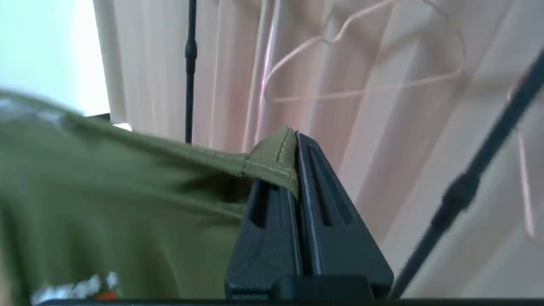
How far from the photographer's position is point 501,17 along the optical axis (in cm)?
45.3

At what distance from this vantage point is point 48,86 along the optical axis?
162.8cm

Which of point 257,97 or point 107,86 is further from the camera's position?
point 107,86

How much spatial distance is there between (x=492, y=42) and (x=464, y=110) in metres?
0.124

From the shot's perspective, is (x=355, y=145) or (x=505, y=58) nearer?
(x=505, y=58)

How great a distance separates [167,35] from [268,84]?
0.463 meters

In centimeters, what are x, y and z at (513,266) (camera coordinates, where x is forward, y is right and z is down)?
(59.3, 52.7, 24.3)

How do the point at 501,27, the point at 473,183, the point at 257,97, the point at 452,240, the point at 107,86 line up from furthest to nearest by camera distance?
the point at 107,86
the point at 257,97
the point at 452,240
the point at 501,27
the point at 473,183

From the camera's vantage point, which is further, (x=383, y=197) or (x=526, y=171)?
(x=383, y=197)

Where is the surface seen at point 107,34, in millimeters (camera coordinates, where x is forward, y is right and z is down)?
(1181, -704, -519)

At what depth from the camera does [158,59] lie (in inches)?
41.64

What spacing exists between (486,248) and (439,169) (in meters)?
0.208

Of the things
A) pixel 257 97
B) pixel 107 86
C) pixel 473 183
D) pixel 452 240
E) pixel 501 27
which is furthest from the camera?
pixel 107 86

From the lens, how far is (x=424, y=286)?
2.427ft

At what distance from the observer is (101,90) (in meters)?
1.677

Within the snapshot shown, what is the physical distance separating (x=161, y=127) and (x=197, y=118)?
0.247 metres

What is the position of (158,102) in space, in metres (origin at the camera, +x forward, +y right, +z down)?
(1.178, -0.479, -0.222)

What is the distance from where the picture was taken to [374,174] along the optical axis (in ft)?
2.319

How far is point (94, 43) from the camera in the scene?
150.3 cm

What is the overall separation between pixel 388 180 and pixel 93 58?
1.681 m

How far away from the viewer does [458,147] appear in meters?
0.564

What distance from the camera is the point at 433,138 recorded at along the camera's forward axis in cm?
58.9

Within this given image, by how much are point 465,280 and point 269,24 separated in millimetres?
808
